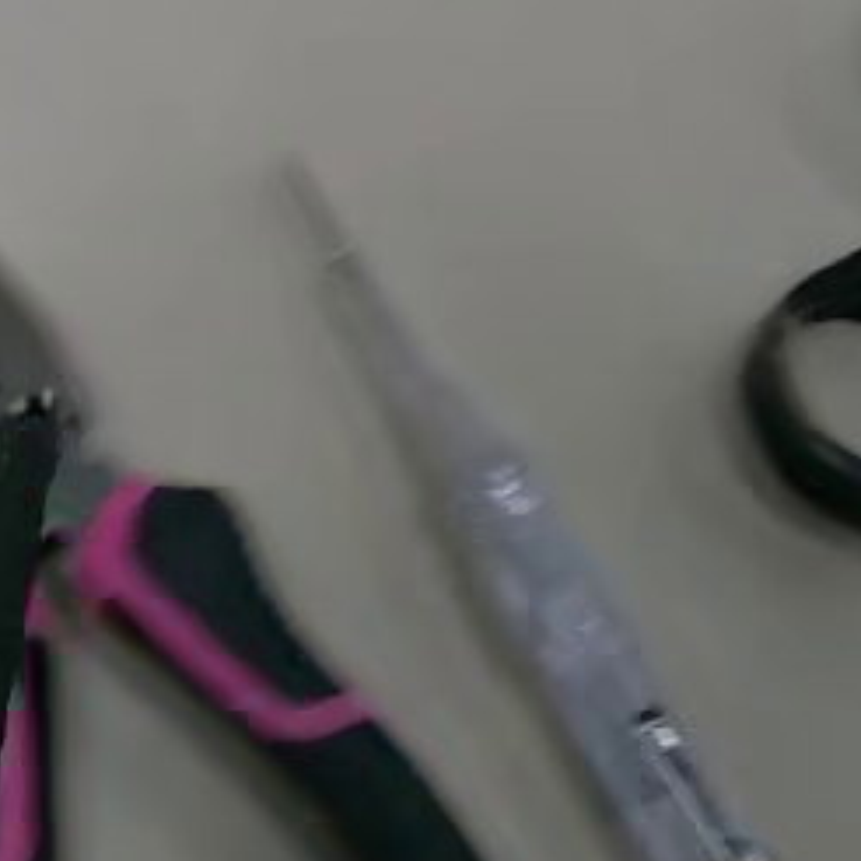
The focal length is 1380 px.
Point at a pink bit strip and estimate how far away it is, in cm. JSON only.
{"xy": [110, 565], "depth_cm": 17.6}
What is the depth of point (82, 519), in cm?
18.3
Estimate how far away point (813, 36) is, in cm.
24.7
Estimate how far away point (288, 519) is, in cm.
20.2
